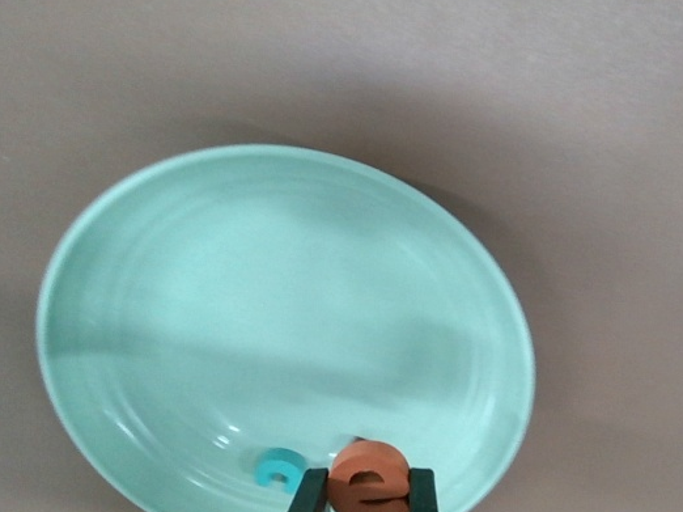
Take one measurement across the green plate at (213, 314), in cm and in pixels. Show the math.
True span ≈ 19.1 cm
Opposite edges: (40, 369), (521, 310)
Apparent span = √((521 - 40)² + (369 - 310)²) = 485 px
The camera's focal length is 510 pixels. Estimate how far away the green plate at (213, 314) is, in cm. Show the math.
Depth = focal length × true span / apparent span = 510 × 19.1 / 485 = 20.1 cm
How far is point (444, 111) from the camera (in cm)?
18.3
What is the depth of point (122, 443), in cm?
22.9
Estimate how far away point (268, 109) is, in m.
0.18
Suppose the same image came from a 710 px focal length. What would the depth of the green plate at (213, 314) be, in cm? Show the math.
Depth = focal length × true span / apparent span = 710 × 19.1 / 485 = 28.0 cm
